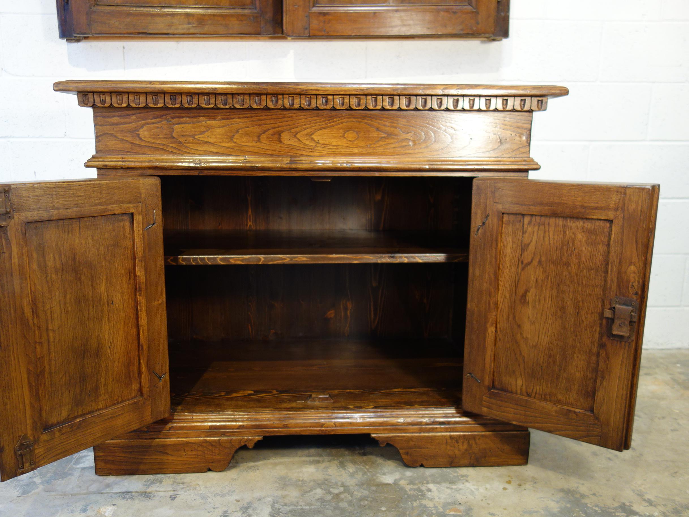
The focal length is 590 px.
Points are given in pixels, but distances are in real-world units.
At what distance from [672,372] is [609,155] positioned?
0.95m

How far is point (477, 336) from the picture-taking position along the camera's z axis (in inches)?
64.5

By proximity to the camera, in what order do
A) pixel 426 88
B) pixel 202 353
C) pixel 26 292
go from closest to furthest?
pixel 26 292 → pixel 426 88 → pixel 202 353

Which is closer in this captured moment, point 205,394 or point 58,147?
point 205,394

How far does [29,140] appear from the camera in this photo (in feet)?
7.80

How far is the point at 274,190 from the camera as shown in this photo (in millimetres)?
2187

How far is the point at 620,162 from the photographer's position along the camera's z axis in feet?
8.42

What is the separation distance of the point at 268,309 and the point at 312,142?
0.87 meters

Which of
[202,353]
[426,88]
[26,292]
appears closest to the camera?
[26,292]

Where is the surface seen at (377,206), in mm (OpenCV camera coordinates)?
(126, -197, 2235)

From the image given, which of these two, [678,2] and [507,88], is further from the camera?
[678,2]

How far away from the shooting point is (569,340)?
1.51 m

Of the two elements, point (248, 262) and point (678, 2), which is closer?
point (248, 262)

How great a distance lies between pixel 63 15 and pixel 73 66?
19 cm

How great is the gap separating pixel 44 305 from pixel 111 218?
0.26 metres

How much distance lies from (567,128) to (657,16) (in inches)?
22.3

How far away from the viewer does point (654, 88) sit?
2514mm

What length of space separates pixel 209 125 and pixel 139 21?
0.95 meters

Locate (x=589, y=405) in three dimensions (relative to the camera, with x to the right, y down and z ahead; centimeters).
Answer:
(62, 37, 151)

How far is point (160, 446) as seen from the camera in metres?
1.65

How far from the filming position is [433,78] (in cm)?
241

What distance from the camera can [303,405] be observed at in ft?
5.66

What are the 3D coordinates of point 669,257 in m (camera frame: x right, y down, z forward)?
(1.45, -0.01, 2.66)
